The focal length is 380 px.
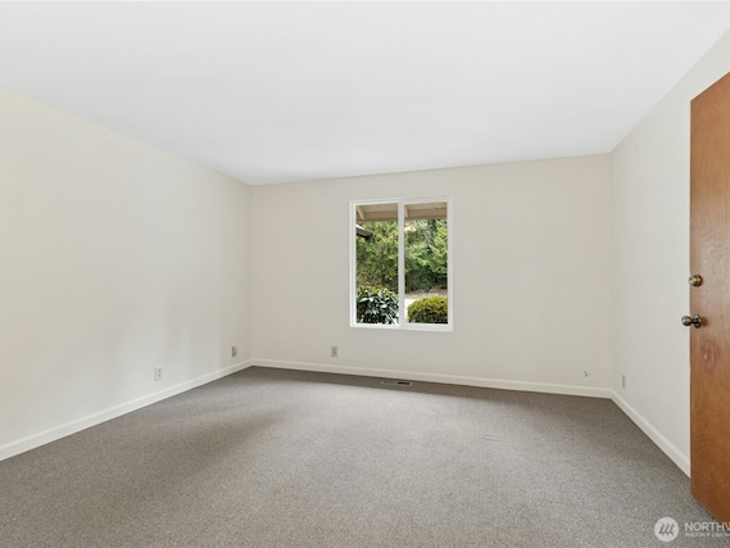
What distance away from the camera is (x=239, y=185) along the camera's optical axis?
4744mm

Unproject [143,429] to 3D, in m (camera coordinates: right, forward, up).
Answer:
(-1.71, 2.89, -1.20)

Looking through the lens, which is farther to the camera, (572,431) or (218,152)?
(218,152)

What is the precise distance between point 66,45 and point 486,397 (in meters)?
4.04

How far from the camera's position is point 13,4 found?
1.67 meters

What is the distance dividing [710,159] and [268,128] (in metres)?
2.83

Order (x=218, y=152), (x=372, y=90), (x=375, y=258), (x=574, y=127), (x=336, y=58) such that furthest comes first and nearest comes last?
(x=375, y=258) → (x=218, y=152) → (x=574, y=127) → (x=372, y=90) → (x=336, y=58)

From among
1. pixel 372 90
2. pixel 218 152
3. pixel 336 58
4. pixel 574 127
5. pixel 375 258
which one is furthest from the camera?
pixel 375 258

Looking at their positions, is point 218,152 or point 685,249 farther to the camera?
point 218,152

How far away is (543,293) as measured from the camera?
390cm

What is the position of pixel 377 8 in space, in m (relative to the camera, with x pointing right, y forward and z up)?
(0.06, 1.70, 1.19)

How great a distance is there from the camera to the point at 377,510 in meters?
1.91

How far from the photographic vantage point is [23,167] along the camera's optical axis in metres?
2.52

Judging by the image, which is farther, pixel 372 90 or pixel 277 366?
pixel 277 366

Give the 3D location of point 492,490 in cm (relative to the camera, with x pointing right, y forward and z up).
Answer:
(70, 209, -120)

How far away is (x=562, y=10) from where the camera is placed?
1719 mm

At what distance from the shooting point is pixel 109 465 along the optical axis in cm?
234

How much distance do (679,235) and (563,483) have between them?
164 cm

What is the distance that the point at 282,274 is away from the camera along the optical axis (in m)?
4.84

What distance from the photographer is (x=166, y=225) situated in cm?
365

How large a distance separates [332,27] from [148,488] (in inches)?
103

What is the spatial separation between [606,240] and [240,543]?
3.87m

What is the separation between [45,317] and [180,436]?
127 centimetres
